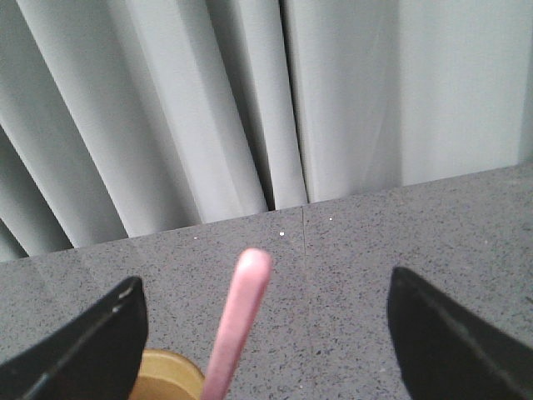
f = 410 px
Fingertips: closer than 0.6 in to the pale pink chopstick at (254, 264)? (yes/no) No.
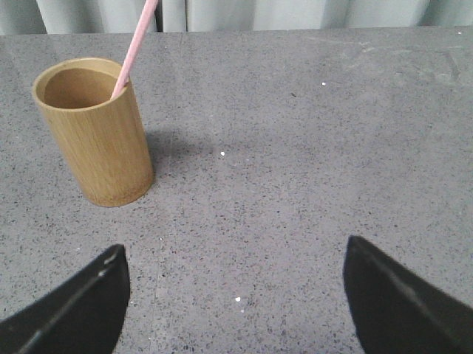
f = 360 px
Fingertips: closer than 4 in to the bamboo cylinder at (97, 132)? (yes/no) No.
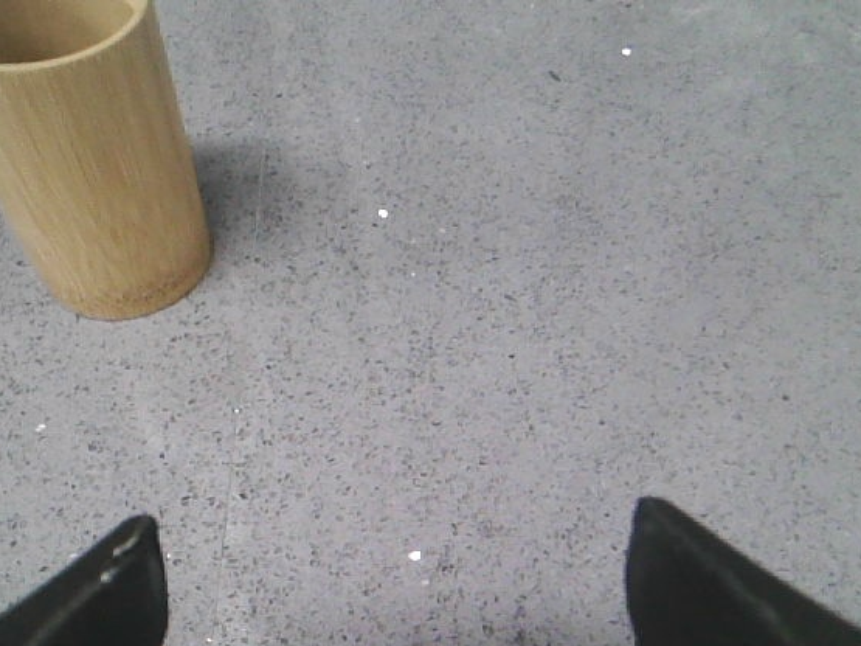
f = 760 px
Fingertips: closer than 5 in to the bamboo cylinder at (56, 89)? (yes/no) No.
